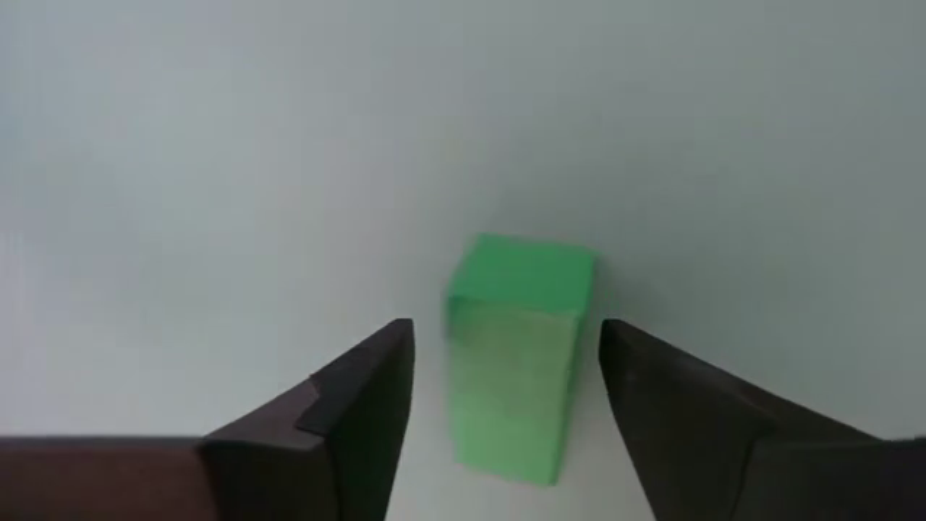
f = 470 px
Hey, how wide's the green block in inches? 1.1 in
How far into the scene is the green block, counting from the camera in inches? 4.0 in
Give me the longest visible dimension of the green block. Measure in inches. 2.4 in
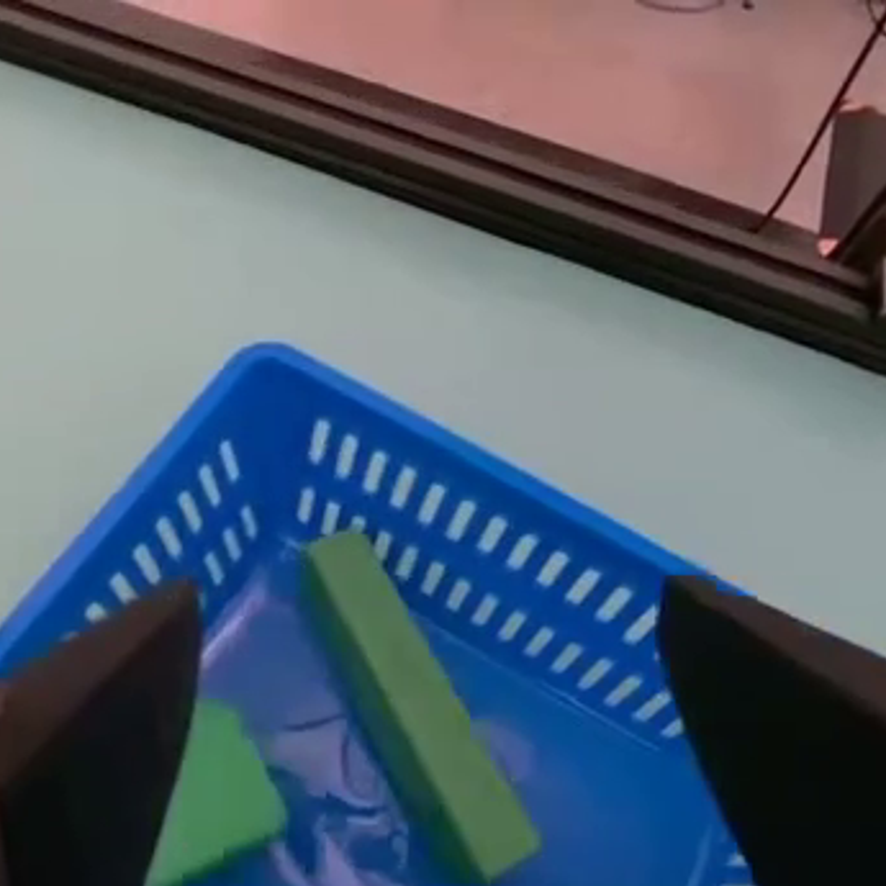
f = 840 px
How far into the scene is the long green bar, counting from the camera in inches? 6.5 in
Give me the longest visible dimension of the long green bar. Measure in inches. 2.9 in
